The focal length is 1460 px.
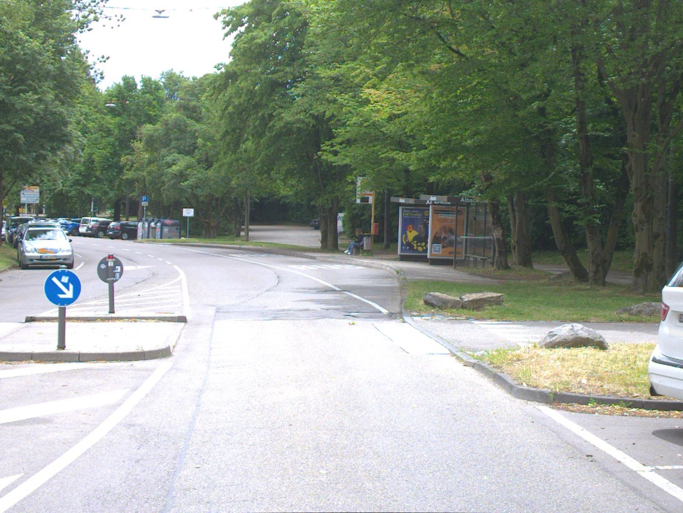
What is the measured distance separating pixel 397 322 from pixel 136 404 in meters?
10.9

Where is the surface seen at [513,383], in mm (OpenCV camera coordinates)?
(1636, 1198, 13894)

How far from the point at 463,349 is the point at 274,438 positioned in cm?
751

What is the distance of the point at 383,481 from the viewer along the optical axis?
8858 millimetres

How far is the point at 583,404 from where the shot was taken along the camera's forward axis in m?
12.5

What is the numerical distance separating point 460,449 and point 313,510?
2.45 metres

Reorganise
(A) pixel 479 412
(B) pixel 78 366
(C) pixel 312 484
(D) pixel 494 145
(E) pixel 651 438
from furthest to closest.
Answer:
(D) pixel 494 145 > (B) pixel 78 366 > (A) pixel 479 412 > (E) pixel 651 438 > (C) pixel 312 484

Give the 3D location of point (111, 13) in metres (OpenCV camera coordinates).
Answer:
(-10.06, -10.54, 64.11)

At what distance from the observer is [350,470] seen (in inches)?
366

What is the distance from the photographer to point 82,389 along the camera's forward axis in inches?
529

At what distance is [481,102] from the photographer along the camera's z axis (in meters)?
35.6

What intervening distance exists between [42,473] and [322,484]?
5.73ft

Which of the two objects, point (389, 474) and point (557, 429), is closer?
point (389, 474)

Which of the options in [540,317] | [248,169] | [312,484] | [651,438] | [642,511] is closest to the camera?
[642,511]

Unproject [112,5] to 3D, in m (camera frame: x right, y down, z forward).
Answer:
(-9.93, -10.82, 63.58)

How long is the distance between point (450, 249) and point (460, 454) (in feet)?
138

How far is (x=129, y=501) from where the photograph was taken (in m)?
8.30

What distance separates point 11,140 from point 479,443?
4602cm

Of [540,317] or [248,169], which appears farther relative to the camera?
[248,169]

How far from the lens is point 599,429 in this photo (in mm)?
11346

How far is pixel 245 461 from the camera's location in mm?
9624

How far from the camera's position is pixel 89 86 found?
5859 cm
